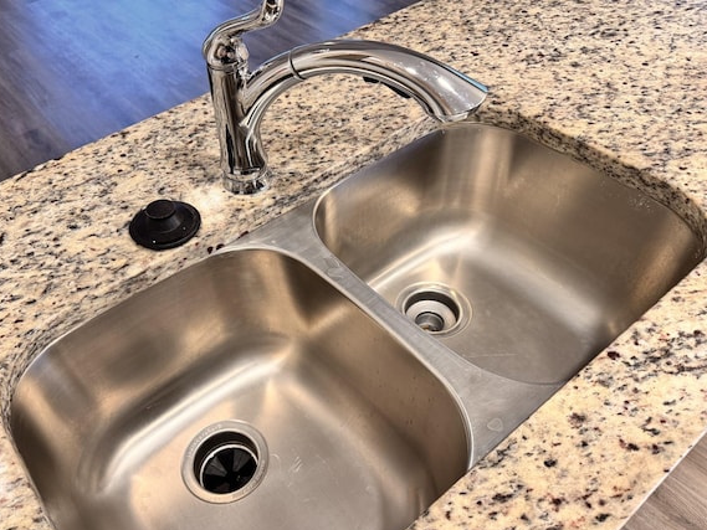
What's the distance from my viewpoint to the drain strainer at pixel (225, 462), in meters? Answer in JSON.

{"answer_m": 1.038}

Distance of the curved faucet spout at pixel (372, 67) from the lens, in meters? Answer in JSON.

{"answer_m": 0.881}

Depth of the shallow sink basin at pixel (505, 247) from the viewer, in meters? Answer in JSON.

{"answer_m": 1.193}

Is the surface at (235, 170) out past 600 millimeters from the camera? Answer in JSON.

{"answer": true}

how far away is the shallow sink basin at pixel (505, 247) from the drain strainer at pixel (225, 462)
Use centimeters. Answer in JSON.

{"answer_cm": 47.0}

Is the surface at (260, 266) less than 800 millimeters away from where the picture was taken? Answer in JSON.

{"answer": false}

